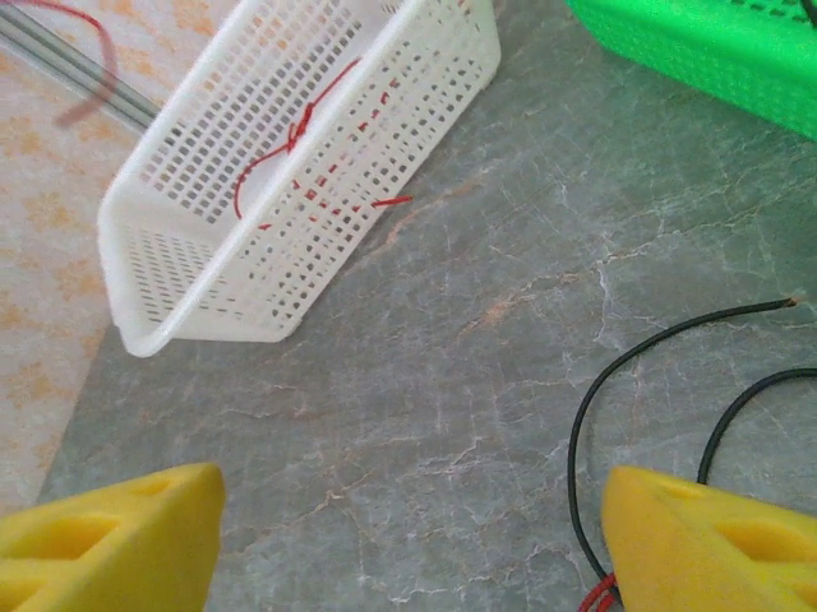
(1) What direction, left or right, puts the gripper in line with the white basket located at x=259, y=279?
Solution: Left.
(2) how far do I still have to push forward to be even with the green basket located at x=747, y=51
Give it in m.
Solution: ~0.10 m.
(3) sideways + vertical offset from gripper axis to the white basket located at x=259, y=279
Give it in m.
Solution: Left 0.10 m, then down 0.06 m.
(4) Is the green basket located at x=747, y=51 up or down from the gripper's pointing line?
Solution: Up.
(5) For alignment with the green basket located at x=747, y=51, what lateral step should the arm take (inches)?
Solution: Right 4 in.
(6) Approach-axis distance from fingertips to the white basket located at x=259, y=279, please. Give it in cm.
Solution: ~23 cm.
